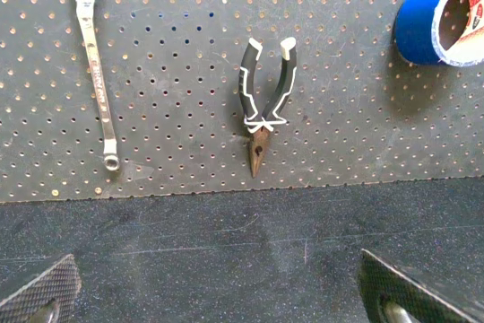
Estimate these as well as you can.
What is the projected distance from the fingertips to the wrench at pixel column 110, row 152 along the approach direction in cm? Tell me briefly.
Around 22.1 cm to go.
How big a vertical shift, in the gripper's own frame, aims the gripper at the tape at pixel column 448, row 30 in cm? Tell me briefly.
6.2 cm up in the wrist view.
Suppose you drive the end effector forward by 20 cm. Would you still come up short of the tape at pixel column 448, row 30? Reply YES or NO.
YES
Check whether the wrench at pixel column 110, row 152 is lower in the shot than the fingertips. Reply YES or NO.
NO.
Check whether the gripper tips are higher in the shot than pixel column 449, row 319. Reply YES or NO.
YES.
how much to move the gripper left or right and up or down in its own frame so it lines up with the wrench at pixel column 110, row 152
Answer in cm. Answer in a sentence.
Move 12.8 cm left and 6.2 cm down.
